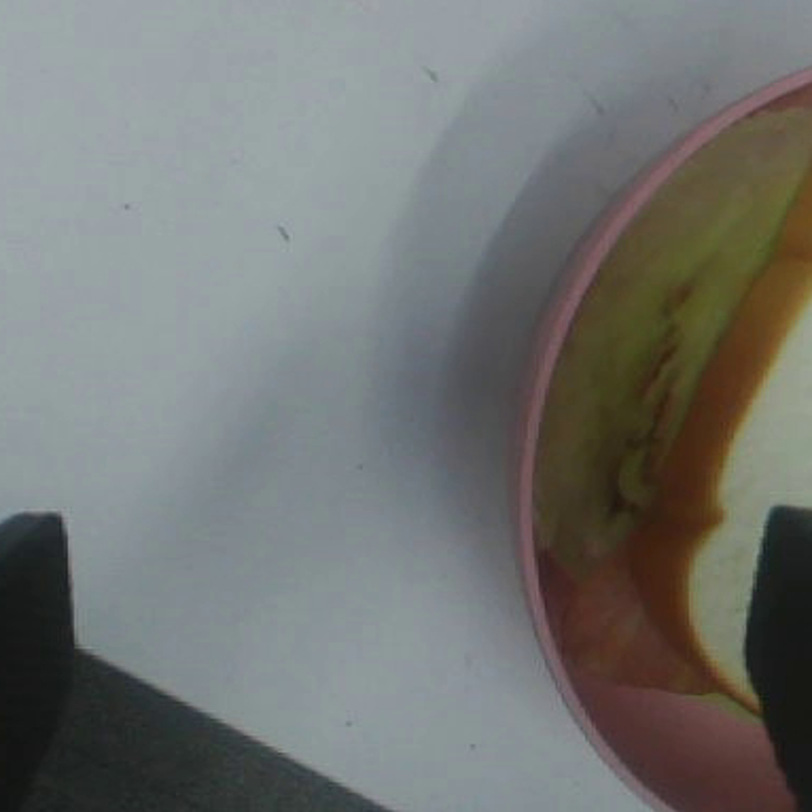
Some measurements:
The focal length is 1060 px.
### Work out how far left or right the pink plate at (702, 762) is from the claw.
The left/right displacement of the pink plate at (702, 762) relative to the tool tip is 8 cm right.

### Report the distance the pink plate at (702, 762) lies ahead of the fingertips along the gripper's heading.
The forward distance from the fingertips along the gripper's axis to the pink plate at (702, 762) is 12 cm.

